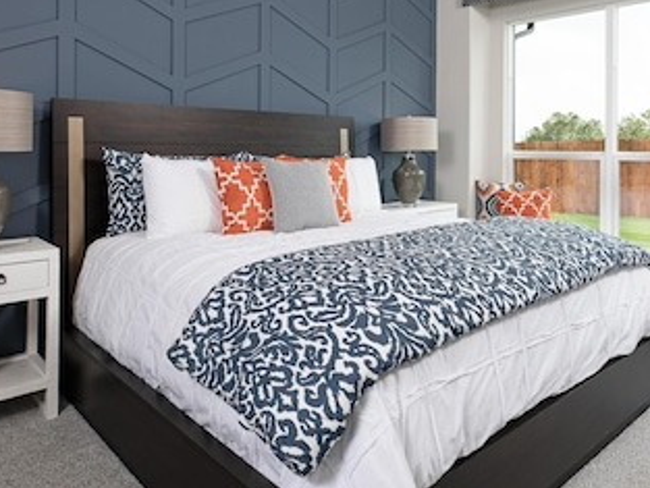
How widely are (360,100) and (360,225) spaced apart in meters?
1.56

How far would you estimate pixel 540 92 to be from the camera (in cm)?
421

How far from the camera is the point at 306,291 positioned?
1419mm

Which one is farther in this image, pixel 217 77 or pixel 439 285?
pixel 217 77

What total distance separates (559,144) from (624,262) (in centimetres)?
226

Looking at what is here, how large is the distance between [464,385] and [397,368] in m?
0.24

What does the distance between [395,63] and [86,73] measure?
2.31m

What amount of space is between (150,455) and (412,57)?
3.47 meters

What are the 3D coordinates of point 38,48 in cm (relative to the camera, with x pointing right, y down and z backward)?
(-133, -93, -255)

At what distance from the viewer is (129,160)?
8.57ft

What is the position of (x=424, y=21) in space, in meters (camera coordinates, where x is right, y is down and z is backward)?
(0.83, -1.85, -4.28)

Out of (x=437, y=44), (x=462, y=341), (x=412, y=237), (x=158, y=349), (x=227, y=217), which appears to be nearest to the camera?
(x=462, y=341)

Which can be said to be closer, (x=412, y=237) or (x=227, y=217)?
(x=412, y=237)

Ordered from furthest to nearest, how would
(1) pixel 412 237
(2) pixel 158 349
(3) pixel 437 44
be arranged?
1. (3) pixel 437 44
2. (1) pixel 412 237
3. (2) pixel 158 349

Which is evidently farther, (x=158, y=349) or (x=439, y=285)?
(x=158, y=349)

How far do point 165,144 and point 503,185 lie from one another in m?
2.66

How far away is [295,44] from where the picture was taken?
11.5 feet

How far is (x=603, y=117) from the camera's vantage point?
3.85 m

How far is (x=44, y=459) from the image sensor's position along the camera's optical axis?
6.97ft

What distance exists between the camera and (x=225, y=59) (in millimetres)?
3170

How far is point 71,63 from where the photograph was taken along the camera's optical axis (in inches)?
104

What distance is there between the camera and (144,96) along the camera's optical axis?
292 cm

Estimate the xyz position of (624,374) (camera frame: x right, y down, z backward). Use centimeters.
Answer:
(114, 48, -210)
